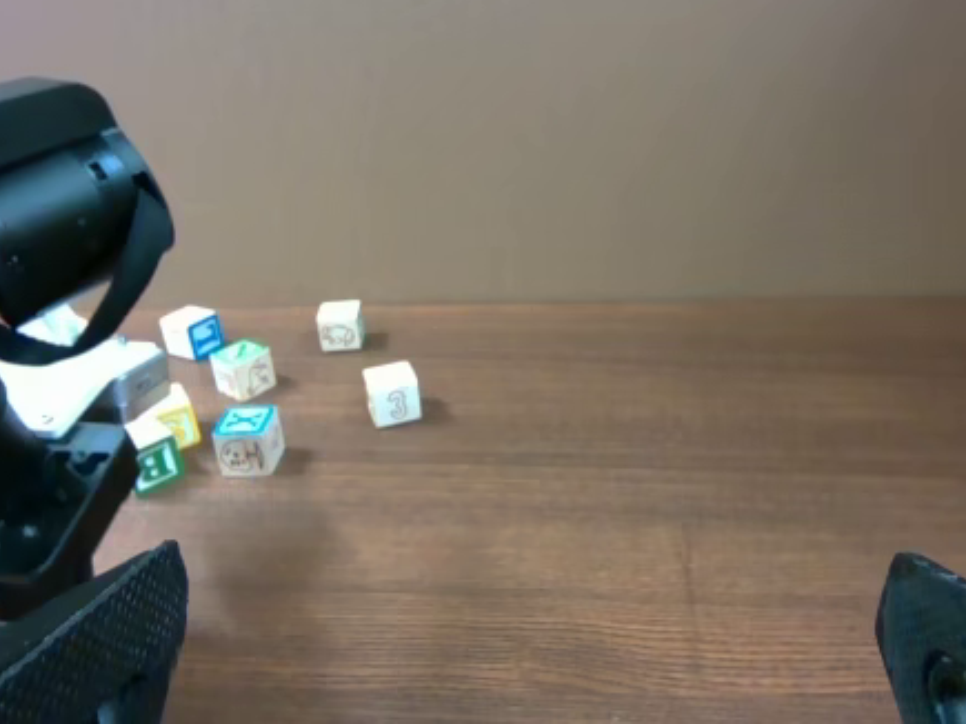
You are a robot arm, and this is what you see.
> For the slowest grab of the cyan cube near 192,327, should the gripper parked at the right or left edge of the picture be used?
right
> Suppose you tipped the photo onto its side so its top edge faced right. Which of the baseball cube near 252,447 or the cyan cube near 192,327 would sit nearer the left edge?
the baseball cube
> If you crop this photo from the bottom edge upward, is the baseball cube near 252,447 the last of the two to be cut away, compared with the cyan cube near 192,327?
no
